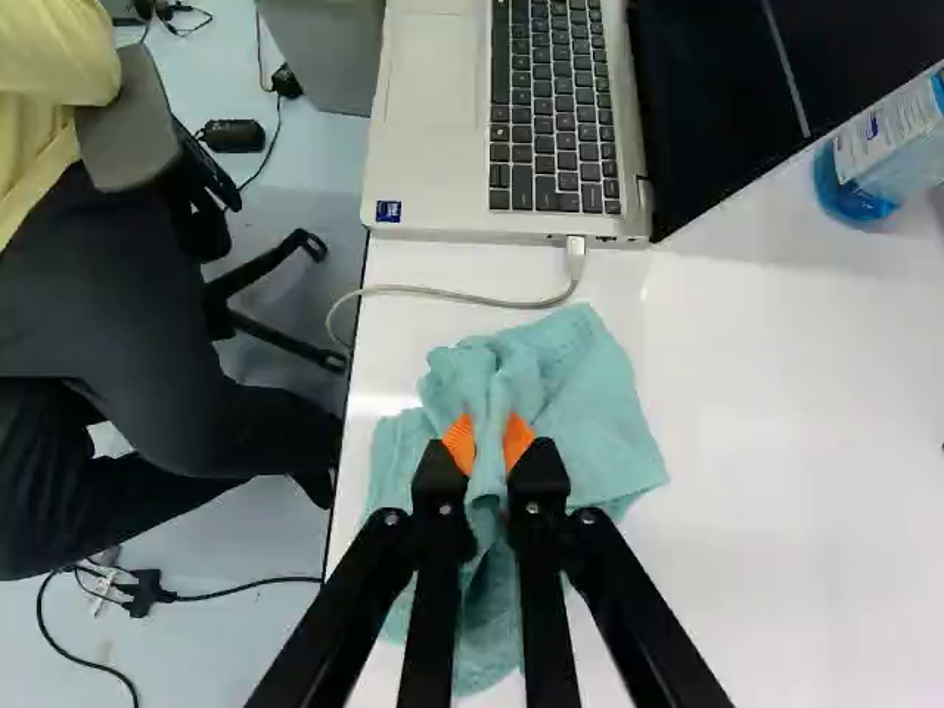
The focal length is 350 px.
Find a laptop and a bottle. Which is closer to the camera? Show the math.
Laptop: pixel (506, 133), depth ≈ 28.4 cm
Bottle: pixel (882, 158), depth ≈ 24.7 cm
Compare the depths: 24.7 < 28.4
Closer to the camera: bottle
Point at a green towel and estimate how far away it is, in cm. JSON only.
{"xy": [558, 369], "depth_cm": 21.0}
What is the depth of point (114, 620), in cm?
85.7
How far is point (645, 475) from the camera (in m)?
0.18
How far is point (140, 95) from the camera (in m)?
0.37
